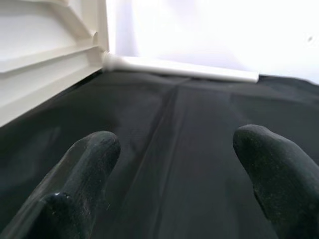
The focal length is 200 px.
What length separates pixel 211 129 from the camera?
9.16 inches

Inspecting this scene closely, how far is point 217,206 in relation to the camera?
134 mm

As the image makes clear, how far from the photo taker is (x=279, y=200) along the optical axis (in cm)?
6.8

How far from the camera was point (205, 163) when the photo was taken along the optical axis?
0.573ft

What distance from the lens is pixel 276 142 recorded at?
74 mm

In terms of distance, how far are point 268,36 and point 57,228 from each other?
0.628m

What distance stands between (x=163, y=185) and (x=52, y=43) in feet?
0.939

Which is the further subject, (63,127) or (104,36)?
(104,36)

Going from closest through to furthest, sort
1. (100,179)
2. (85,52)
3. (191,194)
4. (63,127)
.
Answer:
1. (100,179)
2. (191,194)
3. (63,127)
4. (85,52)

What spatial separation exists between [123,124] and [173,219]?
0.433ft

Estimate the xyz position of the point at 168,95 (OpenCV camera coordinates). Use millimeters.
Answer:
(14, -36, 350)

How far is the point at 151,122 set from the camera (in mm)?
242

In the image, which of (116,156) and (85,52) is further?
(85,52)

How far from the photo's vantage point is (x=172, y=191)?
0.473 ft

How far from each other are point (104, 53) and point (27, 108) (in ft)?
0.874

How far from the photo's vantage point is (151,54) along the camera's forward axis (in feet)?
2.082

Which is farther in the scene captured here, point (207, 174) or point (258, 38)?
point (258, 38)

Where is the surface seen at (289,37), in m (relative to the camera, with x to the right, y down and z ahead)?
(0.337, -0.204, 0.529)

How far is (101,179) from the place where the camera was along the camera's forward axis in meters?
0.078

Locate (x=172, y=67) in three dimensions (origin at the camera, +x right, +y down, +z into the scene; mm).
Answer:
(32, -128, 537)

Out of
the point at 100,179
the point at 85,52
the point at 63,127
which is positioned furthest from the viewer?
the point at 85,52

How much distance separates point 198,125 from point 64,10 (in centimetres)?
28.1

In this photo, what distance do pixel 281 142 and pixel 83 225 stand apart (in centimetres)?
7.3
